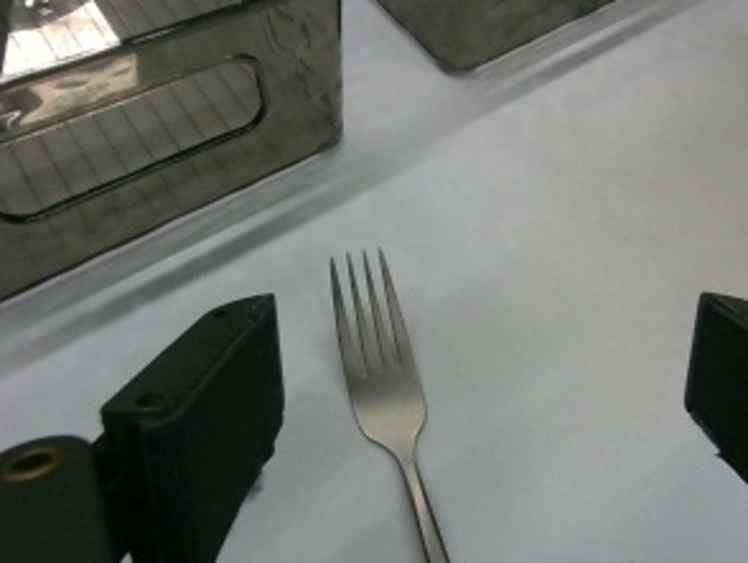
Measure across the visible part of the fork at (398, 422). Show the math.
Real span: about 2.1 cm
Opposite edges: (361, 432), (425, 416)
Apparent span = sqrt((425 - 361)^2 + (432 - 416)^2) = 66 px
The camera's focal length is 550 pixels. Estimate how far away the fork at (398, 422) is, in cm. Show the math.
Depth = focal length * real span / apparent span = 550 * 2.1 / 66 = 17.5 cm
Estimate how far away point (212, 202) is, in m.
0.203
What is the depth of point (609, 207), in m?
0.230
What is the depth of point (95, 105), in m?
0.143
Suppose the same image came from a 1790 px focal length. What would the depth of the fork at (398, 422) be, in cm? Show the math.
Depth = focal length * real span / apparent span = 1790 * 2.1 / 66 = 57.0 cm
